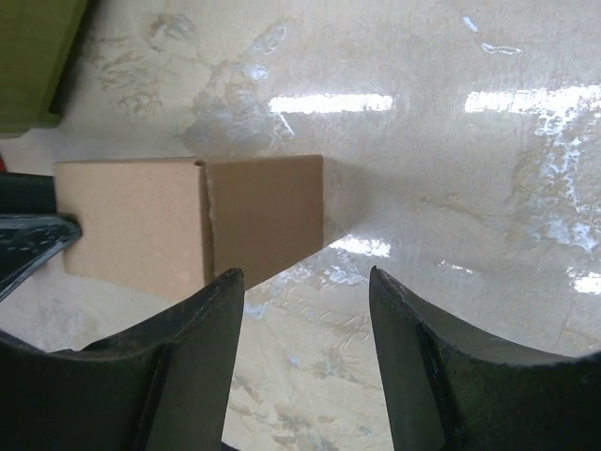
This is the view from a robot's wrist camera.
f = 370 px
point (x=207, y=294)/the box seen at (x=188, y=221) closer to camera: Point (x=207, y=294)
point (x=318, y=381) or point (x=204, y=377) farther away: Point (x=318, y=381)
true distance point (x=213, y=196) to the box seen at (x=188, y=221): 0.6 inches
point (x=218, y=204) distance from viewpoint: 5.9 inches
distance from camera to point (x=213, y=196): 5.8 inches
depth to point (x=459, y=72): 7.2 inches
